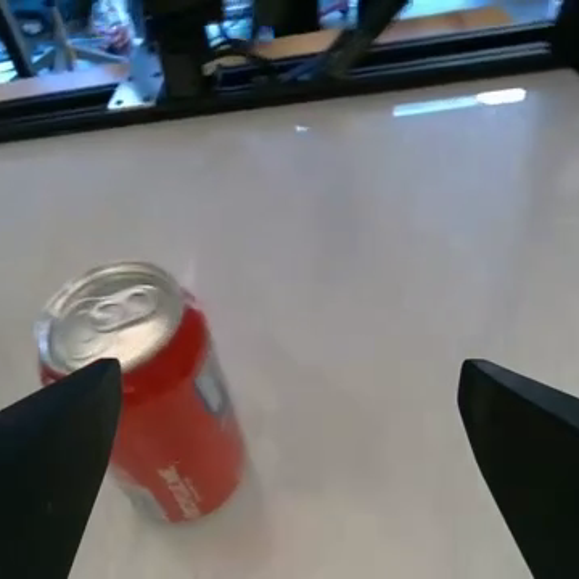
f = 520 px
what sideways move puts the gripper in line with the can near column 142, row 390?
Roughly 3.8 cm to the left for the can near column 142, row 390.
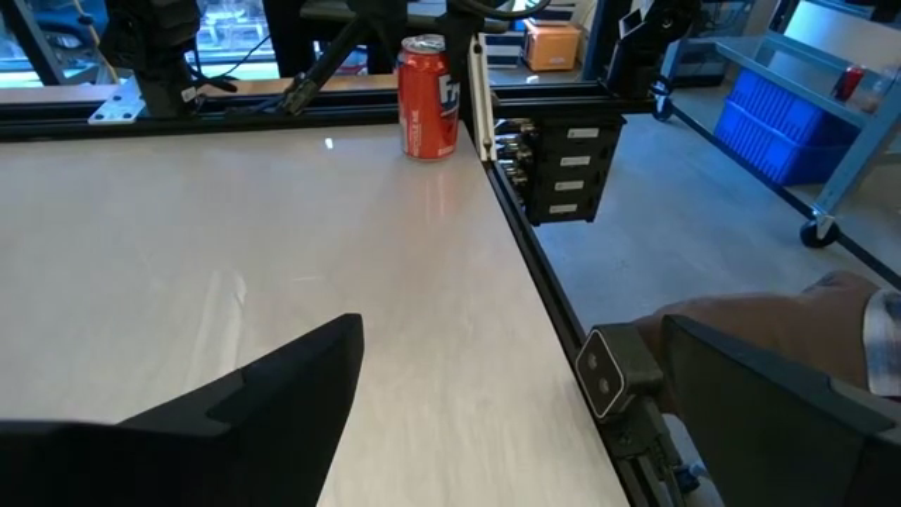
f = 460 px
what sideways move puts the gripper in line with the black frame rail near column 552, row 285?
Roughly 7.2 cm to the right for the black frame rail near column 552, row 285.
